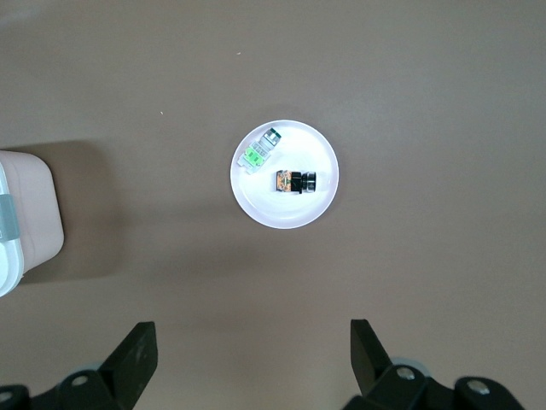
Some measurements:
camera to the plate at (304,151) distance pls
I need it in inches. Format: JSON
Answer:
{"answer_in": 22.4}
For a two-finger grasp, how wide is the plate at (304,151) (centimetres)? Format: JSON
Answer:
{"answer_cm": 18.4}
